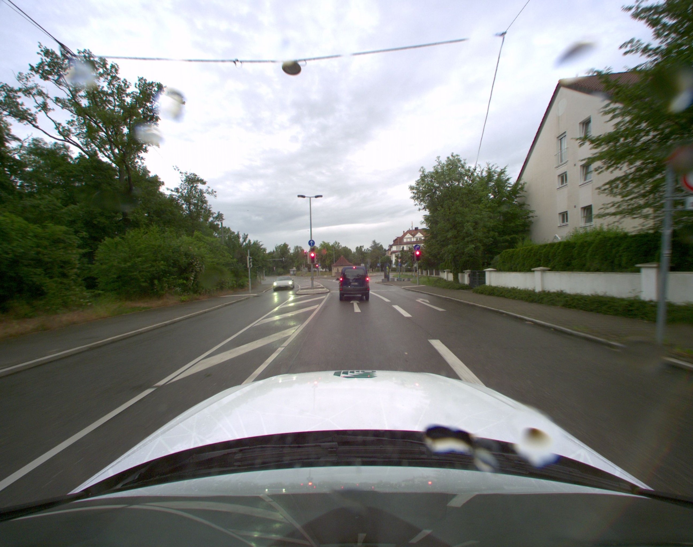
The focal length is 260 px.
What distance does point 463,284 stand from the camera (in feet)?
58.5

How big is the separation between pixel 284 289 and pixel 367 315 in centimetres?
1801

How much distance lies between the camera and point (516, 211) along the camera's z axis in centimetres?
2100

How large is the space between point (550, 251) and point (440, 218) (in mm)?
9542

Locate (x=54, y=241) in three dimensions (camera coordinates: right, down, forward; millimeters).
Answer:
(-13313, -1345, 11631)

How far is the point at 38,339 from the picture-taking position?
303 inches

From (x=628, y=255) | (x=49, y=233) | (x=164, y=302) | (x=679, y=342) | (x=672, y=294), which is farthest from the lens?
(x=164, y=302)

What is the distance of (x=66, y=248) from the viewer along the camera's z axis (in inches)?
473

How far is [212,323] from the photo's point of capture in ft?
28.9

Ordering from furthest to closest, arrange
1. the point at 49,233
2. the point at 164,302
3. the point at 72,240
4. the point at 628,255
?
1. the point at 164,302
2. the point at 72,240
3. the point at 49,233
4. the point at 628,255

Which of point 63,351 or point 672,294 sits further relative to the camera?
point 672,294

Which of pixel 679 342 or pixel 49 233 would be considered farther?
pixel 49 233

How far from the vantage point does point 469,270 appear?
1764 centimetres

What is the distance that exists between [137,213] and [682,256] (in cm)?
3661

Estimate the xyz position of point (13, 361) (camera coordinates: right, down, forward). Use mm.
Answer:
(-6700, 1760, 5144)

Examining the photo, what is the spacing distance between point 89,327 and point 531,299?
16.5 meters

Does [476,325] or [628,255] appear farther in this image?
[628,255]

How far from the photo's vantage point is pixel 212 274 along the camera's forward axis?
21.4 metres

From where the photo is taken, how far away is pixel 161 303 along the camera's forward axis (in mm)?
15064

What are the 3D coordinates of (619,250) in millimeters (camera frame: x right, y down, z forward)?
(8783, -709, 8486)

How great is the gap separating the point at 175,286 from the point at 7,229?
8444mm

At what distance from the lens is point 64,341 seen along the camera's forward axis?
6983 millimetres

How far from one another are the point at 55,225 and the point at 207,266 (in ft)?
28.9
